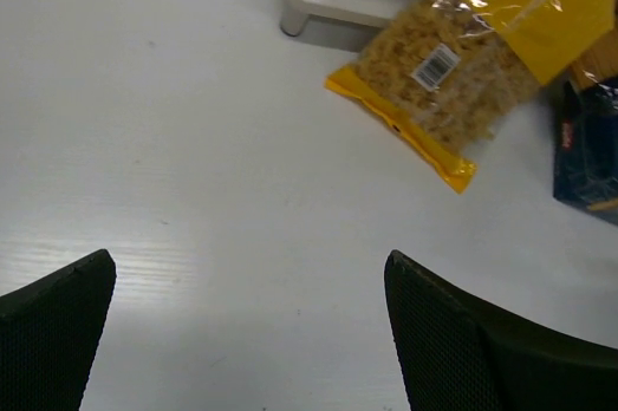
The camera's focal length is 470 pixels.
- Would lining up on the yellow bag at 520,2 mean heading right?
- Yes
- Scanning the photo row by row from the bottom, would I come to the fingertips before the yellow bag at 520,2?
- Yes.
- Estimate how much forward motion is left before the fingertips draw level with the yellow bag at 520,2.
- Something like 303 millimetres.
